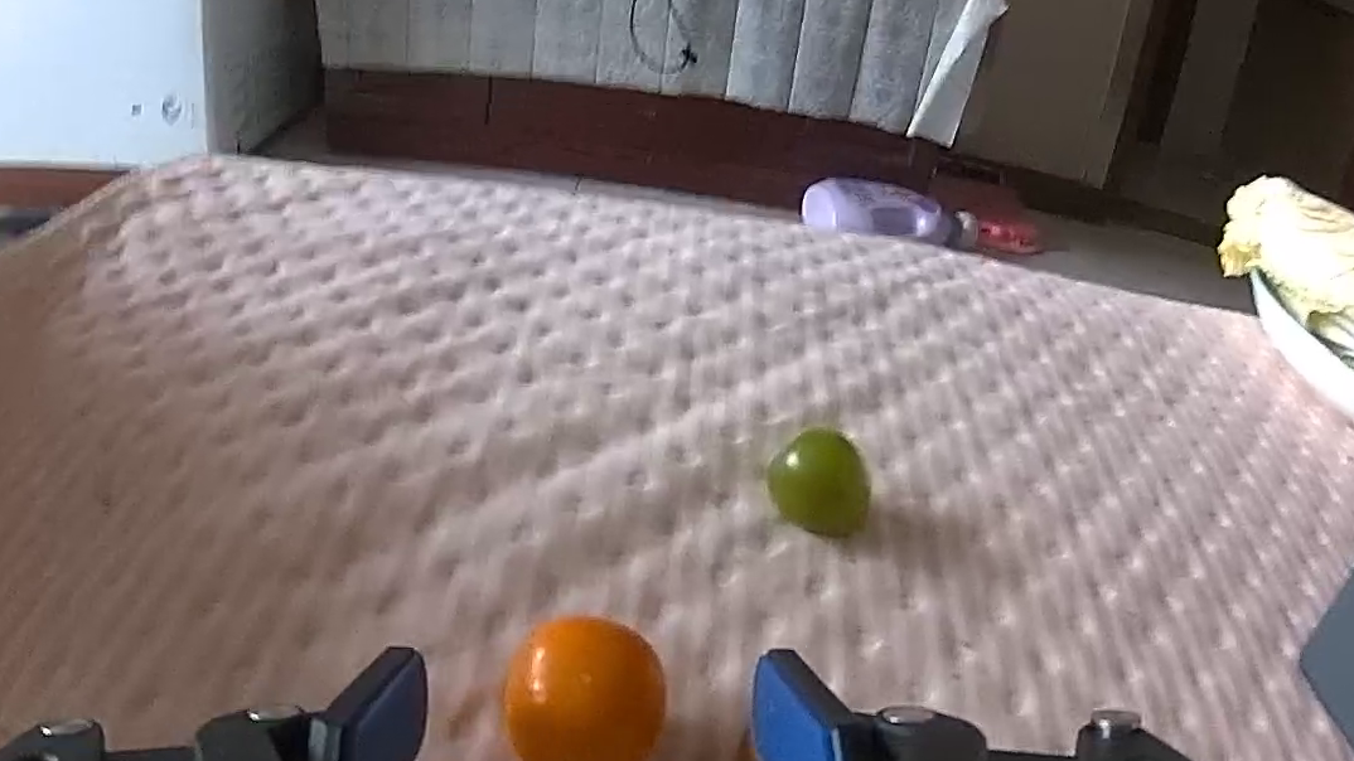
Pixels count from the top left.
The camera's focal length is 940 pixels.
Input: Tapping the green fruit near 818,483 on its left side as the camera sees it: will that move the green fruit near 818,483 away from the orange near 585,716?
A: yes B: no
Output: A
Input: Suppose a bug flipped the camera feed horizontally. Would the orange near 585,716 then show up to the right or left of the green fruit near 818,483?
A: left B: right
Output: B
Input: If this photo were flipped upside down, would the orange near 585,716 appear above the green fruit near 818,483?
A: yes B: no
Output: A
